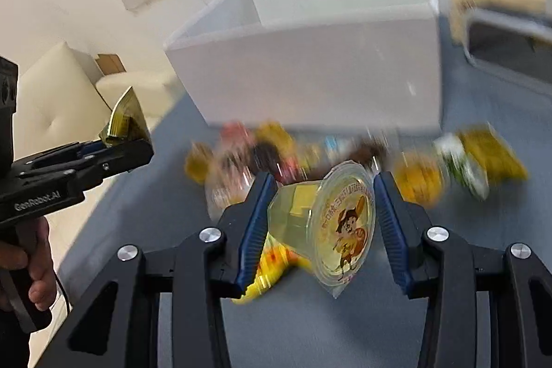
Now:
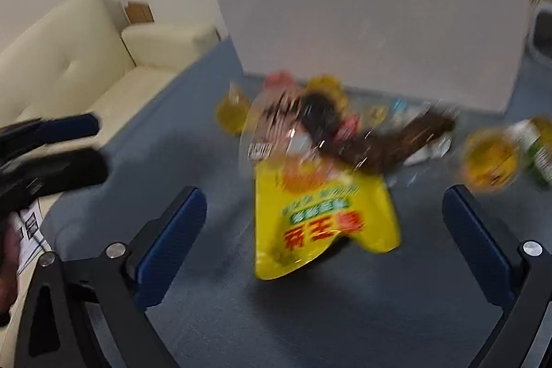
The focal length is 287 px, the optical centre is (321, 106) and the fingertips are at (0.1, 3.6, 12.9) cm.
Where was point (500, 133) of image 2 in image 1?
[426, 152]
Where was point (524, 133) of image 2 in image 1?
[449, 148]
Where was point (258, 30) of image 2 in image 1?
[209, 87]
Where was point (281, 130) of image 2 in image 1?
[235, 175]
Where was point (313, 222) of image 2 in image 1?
[267, 252]
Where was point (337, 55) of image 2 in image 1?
[279, 101]
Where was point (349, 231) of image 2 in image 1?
[297, 258]
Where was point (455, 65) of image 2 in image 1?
[381, 96]
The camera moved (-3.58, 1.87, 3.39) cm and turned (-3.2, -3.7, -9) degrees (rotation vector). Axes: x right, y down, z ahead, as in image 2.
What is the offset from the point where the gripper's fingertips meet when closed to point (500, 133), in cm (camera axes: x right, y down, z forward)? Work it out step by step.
In image 1: (426, 152)
Lens distortion: too large to triangulate
Depth by eye ≈ 15.2 cm
Right of the camera ≈ 11.0 cm
Down from the camera ≈ 1.7 cm
From the fingertips = (right, down, depth) - fingertips = (11.0, 1.7, 15.2) - (0.1, 3.6, 12.9) = (10.9, -1.9, 2.3) cm
Between the fingers? no
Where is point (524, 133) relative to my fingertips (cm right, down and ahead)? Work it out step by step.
In image 1: (449, 148)
Lens distortion: too large to triangulate
Depth by eye ≈ 16.7 cm
Right of the camera ≈ 14.5 cm
Down from the camera ≈ 2.0 cm
From the fingertips = (right, down, depth) - fingertips = (14.5, 2.0, 16.7) - (0.1, 3.6, 12.9) = (14.4, -1.6, 3.8) cm
Between the fingers? no
